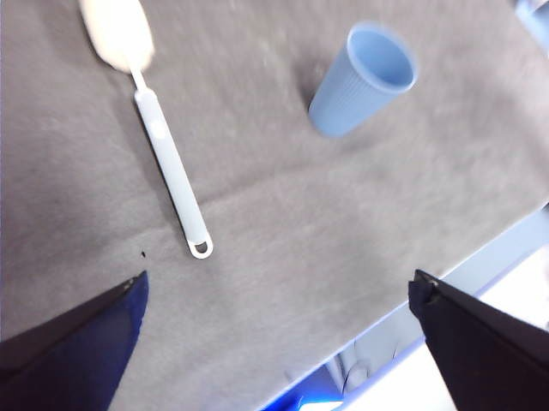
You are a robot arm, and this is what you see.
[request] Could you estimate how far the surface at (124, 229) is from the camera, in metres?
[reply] Around 0.327 m.
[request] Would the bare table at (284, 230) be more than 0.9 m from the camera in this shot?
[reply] no
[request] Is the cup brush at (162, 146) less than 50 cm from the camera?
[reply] yes
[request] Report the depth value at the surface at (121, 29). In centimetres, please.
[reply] Roughly 36.0 cm from the viewpoint.
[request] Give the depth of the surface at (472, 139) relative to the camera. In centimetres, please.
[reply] 57.5 cm.
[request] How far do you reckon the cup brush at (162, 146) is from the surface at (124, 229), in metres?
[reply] It's about 0.081 m.
